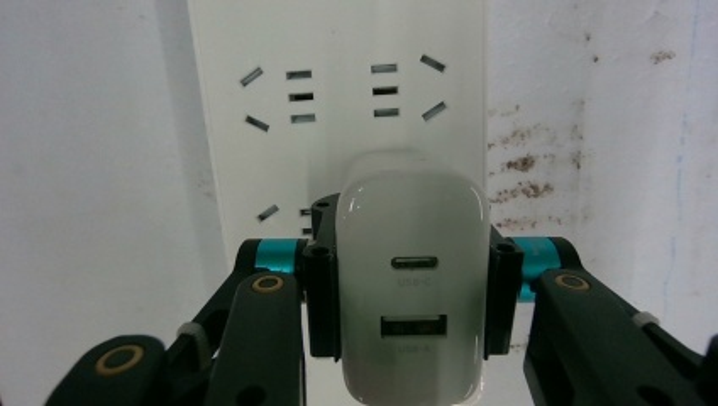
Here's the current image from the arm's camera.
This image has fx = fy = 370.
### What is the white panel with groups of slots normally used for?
Plugging in electrical devices

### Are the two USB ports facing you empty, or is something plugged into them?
Both USB ports are empty.

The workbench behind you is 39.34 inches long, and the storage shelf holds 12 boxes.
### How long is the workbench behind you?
The workbench is 39.34 inches long.

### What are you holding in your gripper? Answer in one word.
Charger

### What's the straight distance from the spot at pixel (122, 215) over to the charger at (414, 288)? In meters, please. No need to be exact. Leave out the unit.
0.13

